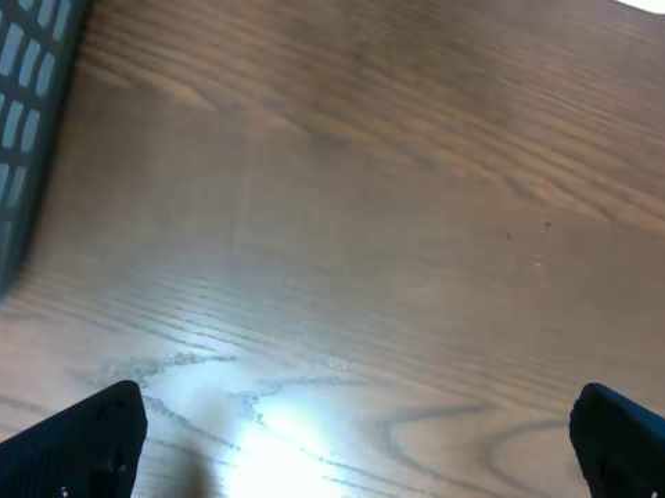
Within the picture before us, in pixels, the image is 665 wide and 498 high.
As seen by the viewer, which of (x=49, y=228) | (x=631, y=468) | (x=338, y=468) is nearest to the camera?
(x=631, y=468)

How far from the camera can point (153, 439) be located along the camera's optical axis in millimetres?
361

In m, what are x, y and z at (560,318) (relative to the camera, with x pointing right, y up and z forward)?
(0.202, -0.062, 0.388)

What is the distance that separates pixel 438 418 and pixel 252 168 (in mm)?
261

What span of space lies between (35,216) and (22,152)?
0.229 ft

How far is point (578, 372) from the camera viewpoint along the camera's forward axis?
393 millimetres

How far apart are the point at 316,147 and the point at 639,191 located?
29.1 cm

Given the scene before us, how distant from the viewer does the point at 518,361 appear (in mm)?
387

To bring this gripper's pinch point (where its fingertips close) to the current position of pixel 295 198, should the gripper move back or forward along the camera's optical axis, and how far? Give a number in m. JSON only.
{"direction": "forward", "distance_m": 0.265}

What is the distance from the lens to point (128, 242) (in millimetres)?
350

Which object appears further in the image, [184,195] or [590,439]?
[184,195]

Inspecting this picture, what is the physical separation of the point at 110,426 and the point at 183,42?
0.327 metres

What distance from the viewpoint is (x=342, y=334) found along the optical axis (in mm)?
370

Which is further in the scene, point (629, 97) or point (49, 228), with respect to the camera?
point (629, 97)

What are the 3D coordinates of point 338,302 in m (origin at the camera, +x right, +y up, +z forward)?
(0.006, -0.044, 0.368)

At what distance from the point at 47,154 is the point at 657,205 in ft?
1.665

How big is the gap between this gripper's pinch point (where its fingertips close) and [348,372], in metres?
0.286

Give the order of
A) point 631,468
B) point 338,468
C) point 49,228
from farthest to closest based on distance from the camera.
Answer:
point 338,468 → point 49,228 → point 631,468

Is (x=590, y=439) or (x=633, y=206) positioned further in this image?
(x=633, y=206)

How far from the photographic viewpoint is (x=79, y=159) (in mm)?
343

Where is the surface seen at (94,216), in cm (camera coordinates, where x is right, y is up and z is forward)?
(-17.8, 2.4, 34.6)

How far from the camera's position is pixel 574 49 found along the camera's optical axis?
1.227 feet

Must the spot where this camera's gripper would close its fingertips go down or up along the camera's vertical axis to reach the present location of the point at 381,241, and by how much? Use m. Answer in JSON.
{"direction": "up", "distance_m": 0.040}

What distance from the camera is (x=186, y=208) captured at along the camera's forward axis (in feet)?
1.156

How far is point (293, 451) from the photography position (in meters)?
0.372

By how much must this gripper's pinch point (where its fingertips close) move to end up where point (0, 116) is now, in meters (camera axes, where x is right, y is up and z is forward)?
(-0.184, 0.106, 0.156)

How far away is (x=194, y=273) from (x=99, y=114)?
0.138 m
